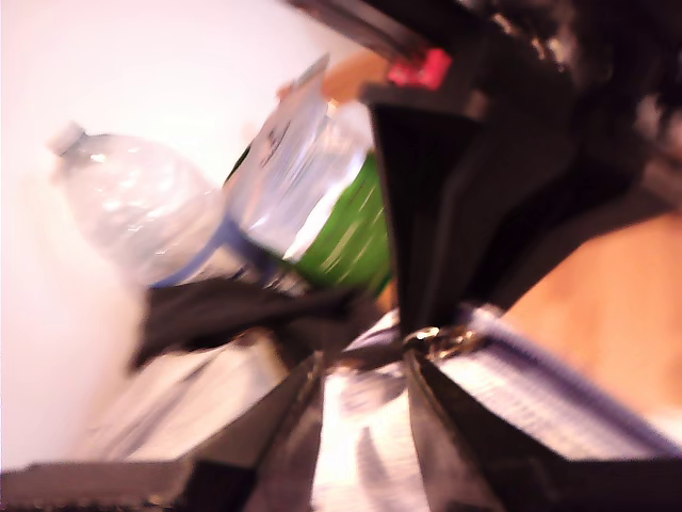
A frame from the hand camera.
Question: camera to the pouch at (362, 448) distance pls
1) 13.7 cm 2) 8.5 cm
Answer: 1) 13.7 cm

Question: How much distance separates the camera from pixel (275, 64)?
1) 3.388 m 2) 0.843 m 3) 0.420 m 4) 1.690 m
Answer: 2) 0.843 m

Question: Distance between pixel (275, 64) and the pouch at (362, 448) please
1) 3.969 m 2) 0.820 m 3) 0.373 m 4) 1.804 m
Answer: 2) 0.820 m

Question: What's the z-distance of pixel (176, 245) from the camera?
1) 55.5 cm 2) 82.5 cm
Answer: 1) 55.5 cm

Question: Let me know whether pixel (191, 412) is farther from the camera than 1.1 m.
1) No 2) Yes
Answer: 1) No

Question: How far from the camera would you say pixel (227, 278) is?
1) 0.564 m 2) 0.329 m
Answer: 1) 0.564 m

